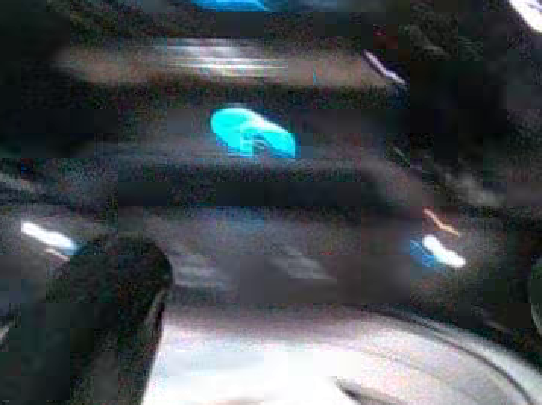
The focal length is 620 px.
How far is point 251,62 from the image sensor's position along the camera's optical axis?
436mm

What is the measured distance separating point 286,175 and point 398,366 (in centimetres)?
16.1

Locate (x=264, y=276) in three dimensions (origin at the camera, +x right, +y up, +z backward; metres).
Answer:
(-0.004, -0.057, -0.475)

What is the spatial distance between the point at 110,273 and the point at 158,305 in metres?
0.01

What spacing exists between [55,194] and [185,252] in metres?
0.11

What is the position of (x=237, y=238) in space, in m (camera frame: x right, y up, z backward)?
(-0.025, -0.028, -0.474)

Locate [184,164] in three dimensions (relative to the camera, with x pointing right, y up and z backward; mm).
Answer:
(-64, 29, -468)

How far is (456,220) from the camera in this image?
0.45 m

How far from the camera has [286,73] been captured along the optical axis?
43.7cm

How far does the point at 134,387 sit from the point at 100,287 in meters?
0.01

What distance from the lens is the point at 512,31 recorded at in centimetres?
40.1

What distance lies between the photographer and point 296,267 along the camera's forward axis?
0.47 metres

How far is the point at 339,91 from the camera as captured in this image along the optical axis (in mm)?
438

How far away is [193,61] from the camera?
1.447ft

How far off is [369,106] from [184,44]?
13.7 cm

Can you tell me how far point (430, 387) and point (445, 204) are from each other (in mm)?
133

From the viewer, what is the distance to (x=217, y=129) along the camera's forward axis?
45.9cm

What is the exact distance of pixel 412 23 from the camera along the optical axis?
1.341 ft
